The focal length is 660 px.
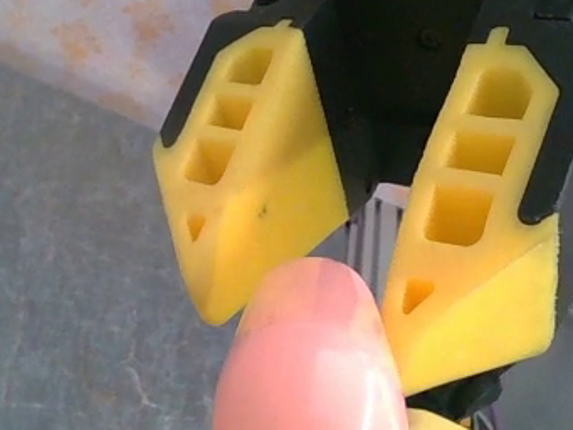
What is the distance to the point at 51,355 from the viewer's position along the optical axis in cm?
49.6

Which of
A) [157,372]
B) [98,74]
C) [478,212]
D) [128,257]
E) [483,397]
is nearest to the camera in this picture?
[478,212]

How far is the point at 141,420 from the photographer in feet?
1.591

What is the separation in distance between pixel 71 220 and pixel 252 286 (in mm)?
496

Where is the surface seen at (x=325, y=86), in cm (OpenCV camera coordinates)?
(0.9, -3.0, 15.6)

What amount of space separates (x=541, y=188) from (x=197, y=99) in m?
0.077

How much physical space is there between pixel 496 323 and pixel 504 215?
1.9 cm

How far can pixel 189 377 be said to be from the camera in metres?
0.529

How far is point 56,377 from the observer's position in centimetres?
48.3

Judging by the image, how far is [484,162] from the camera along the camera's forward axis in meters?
0.117

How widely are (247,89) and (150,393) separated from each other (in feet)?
1.340

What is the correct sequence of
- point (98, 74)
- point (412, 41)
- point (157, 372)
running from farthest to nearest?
point (98, 74) → point (157, 372) → point (412, 41)

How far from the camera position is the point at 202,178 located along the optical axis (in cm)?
14.3

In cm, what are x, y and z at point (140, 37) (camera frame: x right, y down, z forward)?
(-16.5, -20.0, 74.9)

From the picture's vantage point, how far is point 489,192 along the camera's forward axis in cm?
10.9

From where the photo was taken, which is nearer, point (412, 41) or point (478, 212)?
point (478, 212)

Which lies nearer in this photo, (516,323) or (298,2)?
(516,323)

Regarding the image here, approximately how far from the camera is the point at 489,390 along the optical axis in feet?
1.604

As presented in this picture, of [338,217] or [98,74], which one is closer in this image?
[338,217]

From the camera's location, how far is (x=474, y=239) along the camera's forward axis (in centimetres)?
11.6

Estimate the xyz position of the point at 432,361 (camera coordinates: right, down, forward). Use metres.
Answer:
(0.025, 0.025, 0.111)

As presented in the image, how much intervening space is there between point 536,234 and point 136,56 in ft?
2.350

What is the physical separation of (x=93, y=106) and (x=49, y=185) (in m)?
0.148
